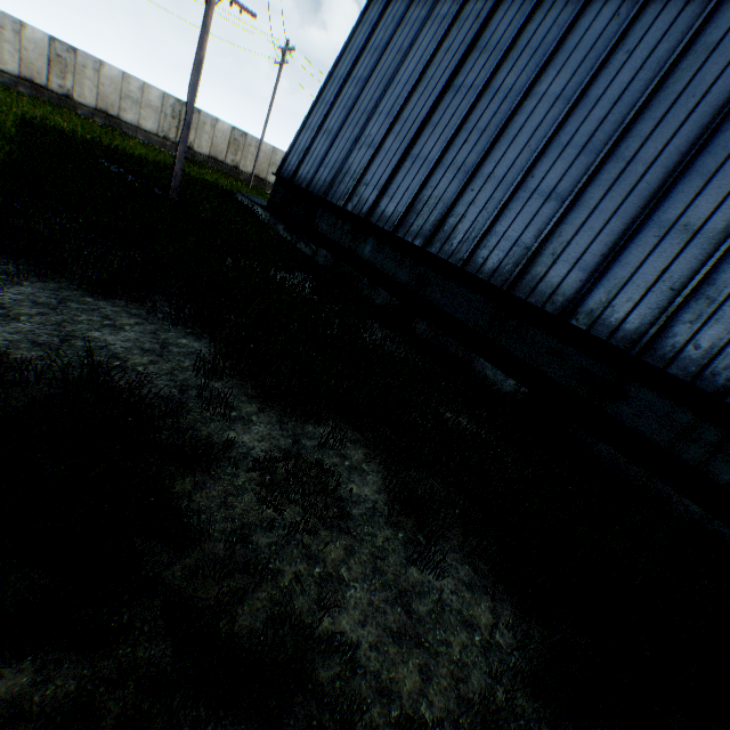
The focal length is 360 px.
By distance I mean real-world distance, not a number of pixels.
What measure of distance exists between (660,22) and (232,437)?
11691 millimetres

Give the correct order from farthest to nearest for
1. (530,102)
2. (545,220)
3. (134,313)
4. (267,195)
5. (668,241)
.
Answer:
(267,195)
(530,102)
(545,220)
(668,241)
(134,313)

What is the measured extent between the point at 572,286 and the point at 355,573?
7153 millimetres

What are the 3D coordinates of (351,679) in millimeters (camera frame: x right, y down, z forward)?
(-84, 2021, 2348)

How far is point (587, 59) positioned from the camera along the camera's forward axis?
8.52 m

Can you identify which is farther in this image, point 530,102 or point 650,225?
point 530,102

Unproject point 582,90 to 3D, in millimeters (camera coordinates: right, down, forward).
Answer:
(4967, -6271, 8344)

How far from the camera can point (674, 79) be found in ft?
23.9

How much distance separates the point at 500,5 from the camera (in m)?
10.6

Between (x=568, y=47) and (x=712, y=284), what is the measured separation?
23.0 feet

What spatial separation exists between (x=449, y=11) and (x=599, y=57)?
625 cm

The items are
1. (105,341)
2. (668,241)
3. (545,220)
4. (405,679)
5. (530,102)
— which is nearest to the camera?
(405,679)

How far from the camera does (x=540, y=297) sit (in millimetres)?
7945

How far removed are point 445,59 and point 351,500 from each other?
45.1 feet

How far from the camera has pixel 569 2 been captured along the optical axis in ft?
30.1

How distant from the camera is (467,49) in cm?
1086

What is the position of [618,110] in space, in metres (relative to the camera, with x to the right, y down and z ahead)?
(5.43, -5.46, 7.82)

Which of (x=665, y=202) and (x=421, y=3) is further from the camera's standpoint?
(x=421, y=3)

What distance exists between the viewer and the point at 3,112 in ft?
44.1

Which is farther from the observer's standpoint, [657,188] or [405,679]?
[657,188]

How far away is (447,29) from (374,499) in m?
14.6

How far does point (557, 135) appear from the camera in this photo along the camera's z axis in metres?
8.56

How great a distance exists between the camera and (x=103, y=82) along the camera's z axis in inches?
939
